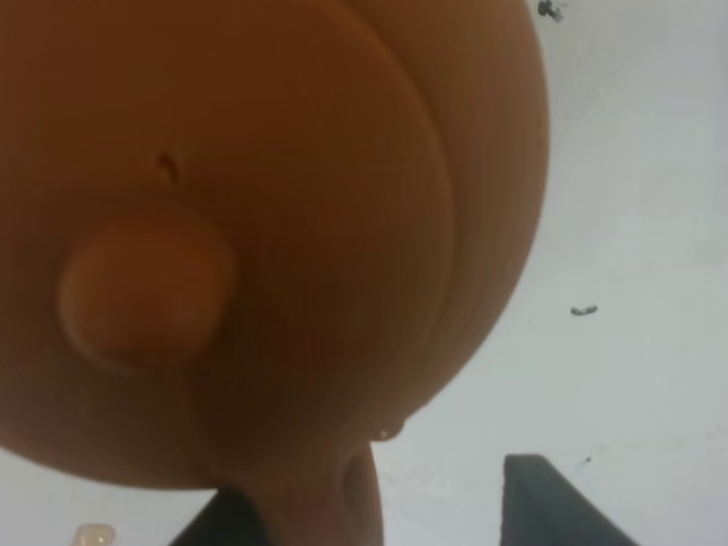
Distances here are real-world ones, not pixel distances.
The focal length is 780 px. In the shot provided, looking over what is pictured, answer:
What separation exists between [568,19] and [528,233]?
1.54 inches

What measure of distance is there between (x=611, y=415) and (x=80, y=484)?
121mm

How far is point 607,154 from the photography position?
14.3 cm

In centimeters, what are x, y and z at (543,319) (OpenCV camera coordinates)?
(3.7, 1.0, 16.2)

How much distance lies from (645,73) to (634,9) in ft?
0.037

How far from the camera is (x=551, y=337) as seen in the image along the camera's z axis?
6.49 inches

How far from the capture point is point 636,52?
133mm

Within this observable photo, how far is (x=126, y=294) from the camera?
71 millimetres

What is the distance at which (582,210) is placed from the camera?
0.149 m

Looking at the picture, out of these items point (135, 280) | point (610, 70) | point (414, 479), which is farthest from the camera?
point (414, 479)

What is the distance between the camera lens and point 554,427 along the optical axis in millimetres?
178

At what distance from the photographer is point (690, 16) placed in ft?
0.428

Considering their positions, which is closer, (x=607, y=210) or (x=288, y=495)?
(x=288, y=495)

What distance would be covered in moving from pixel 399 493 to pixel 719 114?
0.108m

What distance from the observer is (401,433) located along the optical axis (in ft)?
0.577

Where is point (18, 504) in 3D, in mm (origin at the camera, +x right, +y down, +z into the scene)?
(-78, 52, 180)

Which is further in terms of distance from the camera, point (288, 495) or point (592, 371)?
point (592, 371)

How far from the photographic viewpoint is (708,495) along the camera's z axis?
0.192 metres

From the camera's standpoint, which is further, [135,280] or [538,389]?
[538,389]

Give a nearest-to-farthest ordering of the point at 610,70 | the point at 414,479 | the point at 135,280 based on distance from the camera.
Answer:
the point at 135,280, the point at 610,70, the point at 414,479

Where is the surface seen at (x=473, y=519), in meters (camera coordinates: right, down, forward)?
(0.027, 0.060, 0.192)

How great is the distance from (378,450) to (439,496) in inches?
0.85

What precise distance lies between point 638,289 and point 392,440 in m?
0.063
